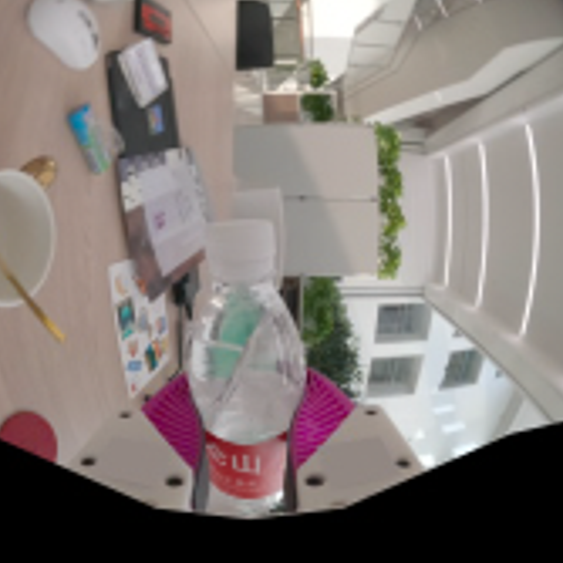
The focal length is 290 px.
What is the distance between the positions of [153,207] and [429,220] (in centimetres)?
761.0

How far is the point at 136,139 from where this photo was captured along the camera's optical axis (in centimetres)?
33.8

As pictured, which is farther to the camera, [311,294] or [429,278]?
[429,278]

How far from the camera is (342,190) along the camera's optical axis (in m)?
2.710

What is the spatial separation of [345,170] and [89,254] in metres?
2.725

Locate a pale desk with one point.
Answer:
(8, 146)

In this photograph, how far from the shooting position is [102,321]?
32.2 cm

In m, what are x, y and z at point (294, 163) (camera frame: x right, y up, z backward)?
(0.146, 1.126, -2.677)

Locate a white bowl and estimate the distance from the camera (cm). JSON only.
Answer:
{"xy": [11, 244], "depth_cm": 13.9}

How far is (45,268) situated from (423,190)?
7775mm

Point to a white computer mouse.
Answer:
[69, 32]

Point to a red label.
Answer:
(244, 477)

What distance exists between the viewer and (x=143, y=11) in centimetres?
25.0

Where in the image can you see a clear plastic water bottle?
(244, 389)

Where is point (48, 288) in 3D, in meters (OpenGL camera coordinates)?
(-0.231, -0.014, -0.228)

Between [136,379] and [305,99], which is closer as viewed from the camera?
[136,379]

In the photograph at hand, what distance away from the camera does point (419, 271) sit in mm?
7020

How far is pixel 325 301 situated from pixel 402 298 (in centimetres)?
488.5

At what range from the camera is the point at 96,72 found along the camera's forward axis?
0.759 ft

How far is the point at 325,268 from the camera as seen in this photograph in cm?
287.9

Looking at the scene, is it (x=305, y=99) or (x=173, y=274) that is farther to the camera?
(x=305, y=99)

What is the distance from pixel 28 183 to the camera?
0.419 feet
